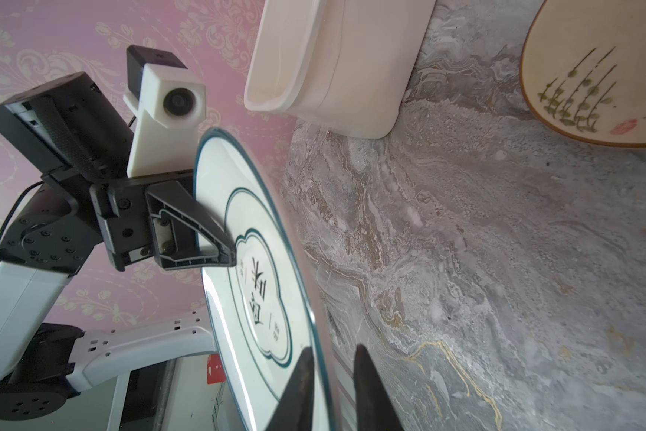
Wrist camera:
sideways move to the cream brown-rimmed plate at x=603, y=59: Right: 22 cm
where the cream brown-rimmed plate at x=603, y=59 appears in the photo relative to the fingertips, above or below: Above
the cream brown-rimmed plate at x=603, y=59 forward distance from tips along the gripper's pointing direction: 18 cm
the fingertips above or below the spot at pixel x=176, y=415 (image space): Above
